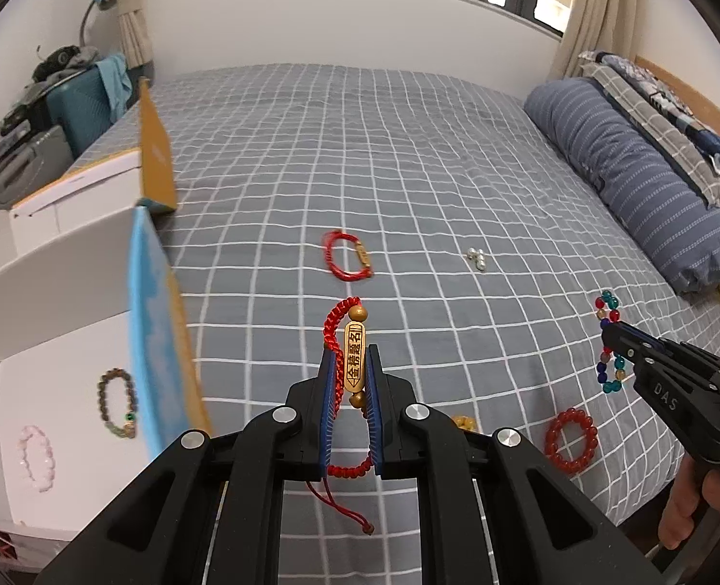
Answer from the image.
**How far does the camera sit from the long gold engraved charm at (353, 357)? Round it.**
Approx. 5 inches

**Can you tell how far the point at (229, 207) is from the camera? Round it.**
Approx. 15 inches

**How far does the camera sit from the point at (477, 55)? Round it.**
Approx. 32 inches

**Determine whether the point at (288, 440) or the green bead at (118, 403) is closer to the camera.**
The point at (288, 440)

